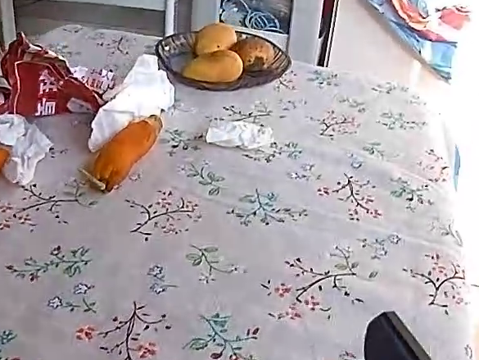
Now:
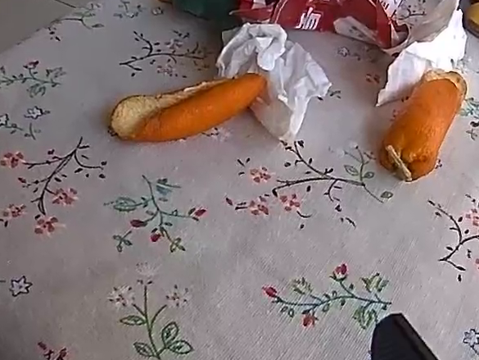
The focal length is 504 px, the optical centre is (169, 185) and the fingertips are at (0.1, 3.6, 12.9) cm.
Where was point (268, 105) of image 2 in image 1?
[7, 164]
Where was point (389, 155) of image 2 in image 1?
[89, 178]
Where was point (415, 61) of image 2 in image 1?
[116, 115]
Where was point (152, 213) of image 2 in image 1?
out of view
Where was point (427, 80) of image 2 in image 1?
[129, 125]
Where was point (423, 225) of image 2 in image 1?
[120, 214]
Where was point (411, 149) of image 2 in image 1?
[105, 170]
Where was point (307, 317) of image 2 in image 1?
[33, 276]
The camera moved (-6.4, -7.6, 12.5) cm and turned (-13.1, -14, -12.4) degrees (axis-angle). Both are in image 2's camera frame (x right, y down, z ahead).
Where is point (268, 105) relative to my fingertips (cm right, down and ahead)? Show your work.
In image 1: (7, 164)
Lens distortion: too large to triangulate
Estimated depth ≈ 24.1 cm
Right of the camera = (x - centre x) × depth / focal length = (268 - 169) × 24.1 / 504 = 4.7 cm
Down from the camera = (y - centre y) × depth / focal length = (105 - 185) × 24.1 / 504 = -3.8 cm
From the fingertips = (right, down, depth) - fingertips = (4.7, -3.8, 24.1) - (0.1, 3.6, 12.9) = (4.6, -7.4, 11.2) cm
Between the fingers? no
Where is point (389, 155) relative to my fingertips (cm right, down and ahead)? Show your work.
In image 1: (89, 178)
Lens distortion: too large to triangulate
Estimated depth ≈ 23.0 cm
Right of the camera ≈ 10.7 cm
Down from the camera ≈ -1.5 cm
From the fingertips = (right, down, depth) - fingertips = (10.7, -1.5, 23.0) - (0.1, 3.6, 12.9) = (10.6, -5.1, 10.1) cm
Between the fingers? no
